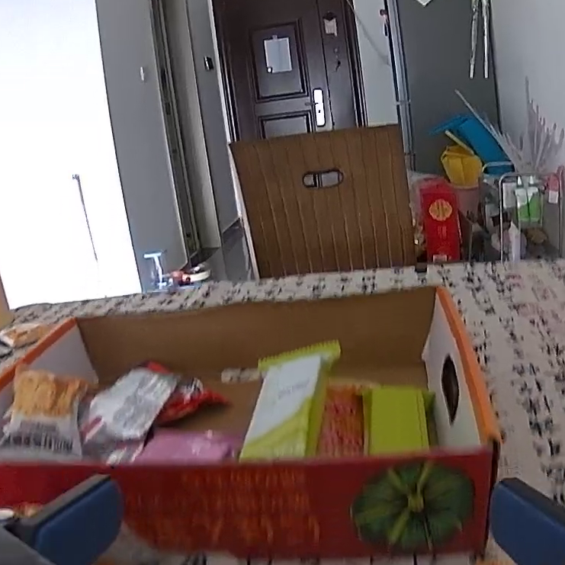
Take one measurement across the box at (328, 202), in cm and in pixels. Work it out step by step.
Real size ≈ 37.7 cm
Opposite edges: (244, 212), (408, 193)
Size in pixels = √((408 - 244)² + (212 - 193)²) = 165 px
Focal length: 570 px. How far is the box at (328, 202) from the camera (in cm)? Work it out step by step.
Distance = focal length · real size / size in pixels = 570 · 37.7 / 165 = 130.2 cm
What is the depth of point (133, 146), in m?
2.875
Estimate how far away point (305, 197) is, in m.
1.238
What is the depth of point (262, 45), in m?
4.365
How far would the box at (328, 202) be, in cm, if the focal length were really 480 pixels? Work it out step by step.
Distance = focal length · real size / size in pixels = 480 · 37.7 / 165 = 109.7 cm
